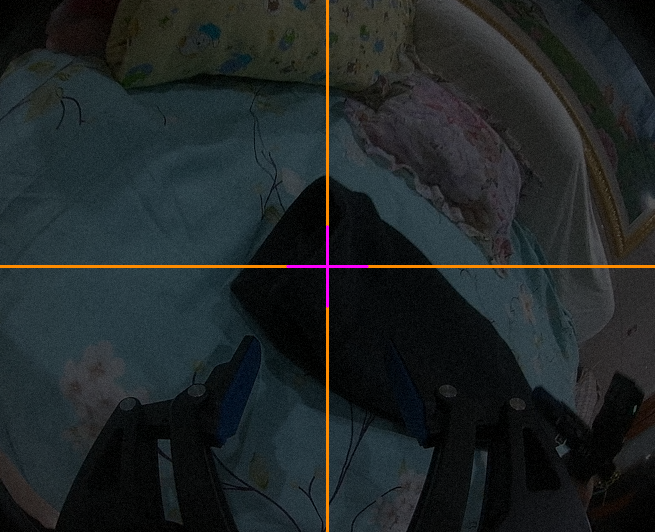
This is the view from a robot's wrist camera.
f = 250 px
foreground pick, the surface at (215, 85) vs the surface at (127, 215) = surface at (127, 215)
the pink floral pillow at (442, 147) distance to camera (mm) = 369
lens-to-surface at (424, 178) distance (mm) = 403
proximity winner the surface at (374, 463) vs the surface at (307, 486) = surface at (307, 486)
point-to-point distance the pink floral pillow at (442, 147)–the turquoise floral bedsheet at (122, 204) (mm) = 441
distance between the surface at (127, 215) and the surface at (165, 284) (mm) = 53
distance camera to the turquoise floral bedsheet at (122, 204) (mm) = 119
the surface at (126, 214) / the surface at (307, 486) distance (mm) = 198
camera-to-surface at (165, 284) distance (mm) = 124
